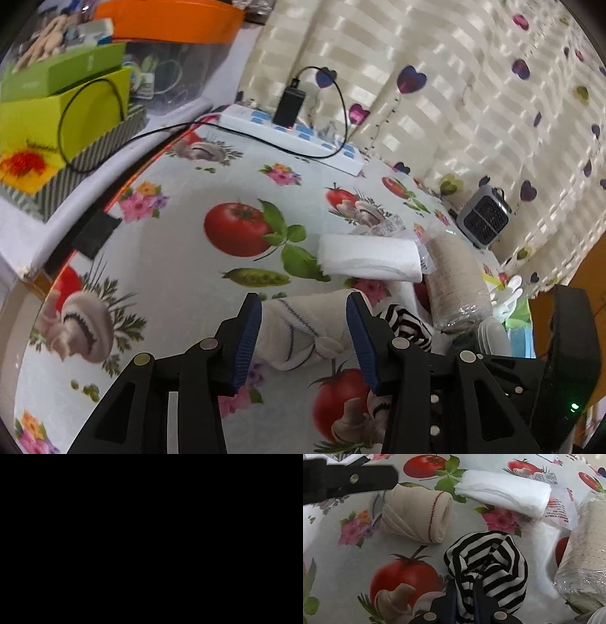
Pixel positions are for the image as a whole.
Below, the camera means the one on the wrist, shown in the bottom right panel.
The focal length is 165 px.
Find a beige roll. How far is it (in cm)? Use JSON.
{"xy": [416, 517], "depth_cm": 12.5}
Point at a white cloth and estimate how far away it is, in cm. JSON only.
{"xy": [503, 492], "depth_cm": 14.7}
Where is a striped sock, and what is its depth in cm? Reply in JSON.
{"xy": [490, 566], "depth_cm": 12.1}
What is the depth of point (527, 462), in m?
0.262
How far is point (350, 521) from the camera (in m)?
0.164
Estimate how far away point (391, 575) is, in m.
0.137
